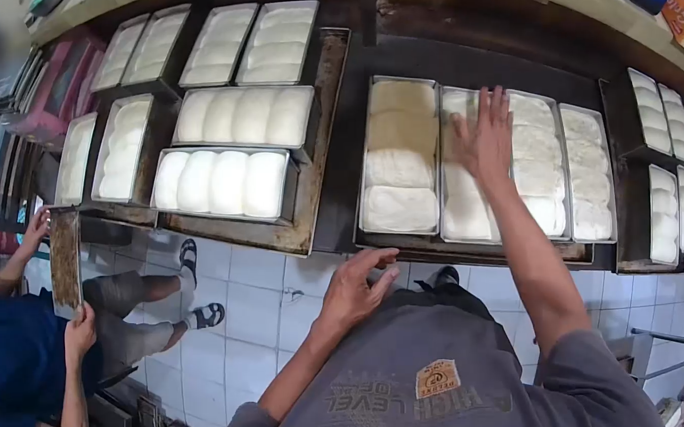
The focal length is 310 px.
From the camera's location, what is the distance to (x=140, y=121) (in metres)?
0.590

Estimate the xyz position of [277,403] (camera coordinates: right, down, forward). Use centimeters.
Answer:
(-10.4, 28.6, 40.2)

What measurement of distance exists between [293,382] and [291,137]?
0.444m

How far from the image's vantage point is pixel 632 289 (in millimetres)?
1297

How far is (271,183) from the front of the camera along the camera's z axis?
1.953 feet

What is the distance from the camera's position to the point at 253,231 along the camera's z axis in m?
0.725

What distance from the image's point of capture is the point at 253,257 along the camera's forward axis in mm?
1557

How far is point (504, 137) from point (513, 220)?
15.5cm

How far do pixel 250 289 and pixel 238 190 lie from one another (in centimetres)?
105.4

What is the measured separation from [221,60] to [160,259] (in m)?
1.344

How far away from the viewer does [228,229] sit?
740mm

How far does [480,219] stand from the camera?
1.789 feet

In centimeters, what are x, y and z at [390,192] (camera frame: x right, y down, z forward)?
(9.0, -3.8, 56.7)

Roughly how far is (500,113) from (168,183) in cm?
69.2

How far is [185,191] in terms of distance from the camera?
0.612 meters

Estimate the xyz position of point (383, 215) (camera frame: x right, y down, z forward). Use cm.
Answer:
(7.6, 0.4, 56.3)

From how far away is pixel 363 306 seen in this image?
0.450 m

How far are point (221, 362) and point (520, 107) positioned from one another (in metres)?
1.781
